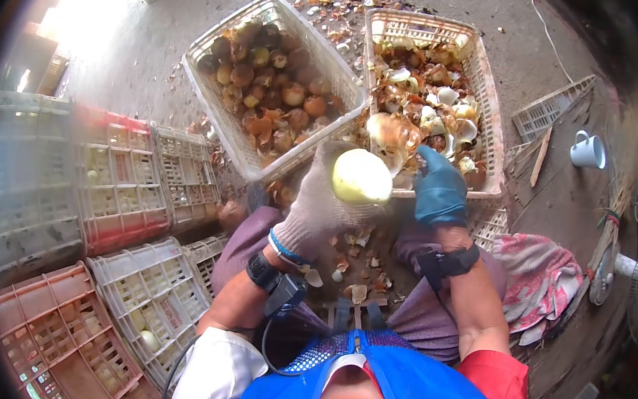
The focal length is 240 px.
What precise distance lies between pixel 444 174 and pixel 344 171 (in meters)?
0.161

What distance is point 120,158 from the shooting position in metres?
0.404

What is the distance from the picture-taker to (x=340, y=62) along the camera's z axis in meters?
0.500

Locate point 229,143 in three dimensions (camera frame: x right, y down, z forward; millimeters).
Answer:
(-218, -138, 533)

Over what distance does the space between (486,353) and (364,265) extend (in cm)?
59.4

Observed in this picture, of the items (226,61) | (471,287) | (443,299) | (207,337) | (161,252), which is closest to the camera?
(207,337)

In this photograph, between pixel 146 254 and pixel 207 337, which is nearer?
pixel 207 337

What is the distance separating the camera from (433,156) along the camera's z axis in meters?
0.327

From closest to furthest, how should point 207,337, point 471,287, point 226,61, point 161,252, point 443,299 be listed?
point 207,337 → point 471,287 → point 443,299 → point 161,252 → point 226,61

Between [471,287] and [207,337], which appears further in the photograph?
[471,287]

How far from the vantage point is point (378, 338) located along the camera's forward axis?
0.285 meters

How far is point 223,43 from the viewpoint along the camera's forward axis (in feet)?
1.839

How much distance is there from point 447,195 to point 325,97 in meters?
0.565

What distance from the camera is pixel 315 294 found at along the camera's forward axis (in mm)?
810

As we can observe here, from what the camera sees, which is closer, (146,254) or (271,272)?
(271,272)

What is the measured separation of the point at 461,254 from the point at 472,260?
20 millimetres

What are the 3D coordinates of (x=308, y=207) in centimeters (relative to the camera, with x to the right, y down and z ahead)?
(-1.2, 0.9, 27.4)

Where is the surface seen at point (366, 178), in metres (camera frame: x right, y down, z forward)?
(0.054, -0.025, 0.264)

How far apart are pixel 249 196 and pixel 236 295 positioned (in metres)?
0.515

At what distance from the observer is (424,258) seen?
320mm

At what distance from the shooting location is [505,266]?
14.25 inches

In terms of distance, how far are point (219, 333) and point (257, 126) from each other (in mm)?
591

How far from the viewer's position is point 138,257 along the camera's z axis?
1.239 feet
